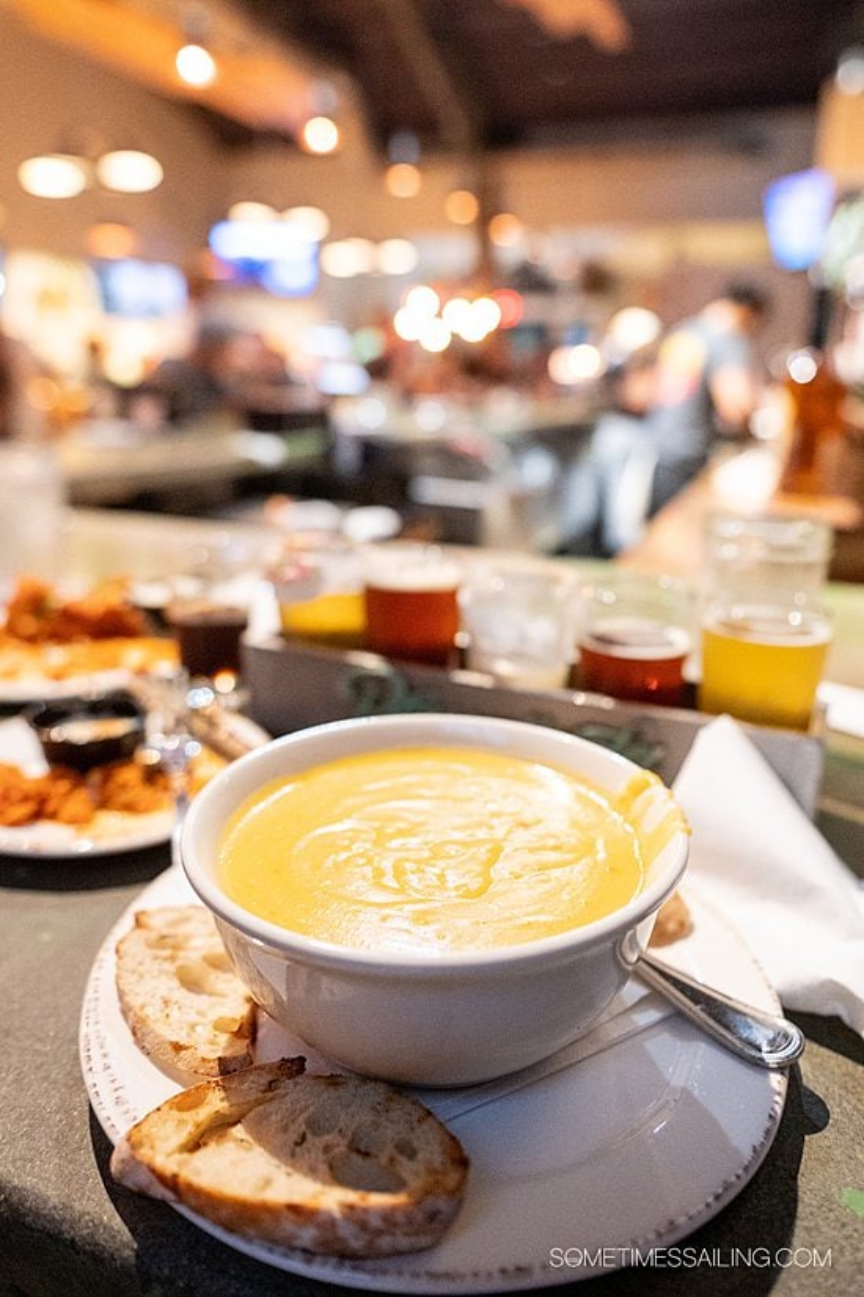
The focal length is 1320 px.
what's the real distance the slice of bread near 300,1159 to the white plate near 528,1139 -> Approx. 0.070 metres.
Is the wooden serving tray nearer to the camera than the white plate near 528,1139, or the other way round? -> The white plate.
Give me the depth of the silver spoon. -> Approx. 0.451 metres.
